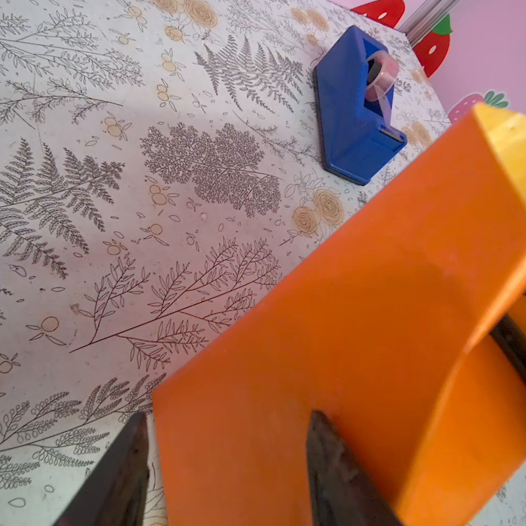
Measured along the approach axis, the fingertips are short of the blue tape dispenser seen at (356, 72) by 33.5 cm.
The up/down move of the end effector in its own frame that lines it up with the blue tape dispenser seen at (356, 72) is 6.4 cm up.
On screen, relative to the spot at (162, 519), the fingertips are higher.
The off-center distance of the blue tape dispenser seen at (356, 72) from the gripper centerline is 13.8 cm right.
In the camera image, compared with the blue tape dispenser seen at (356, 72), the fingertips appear lower.
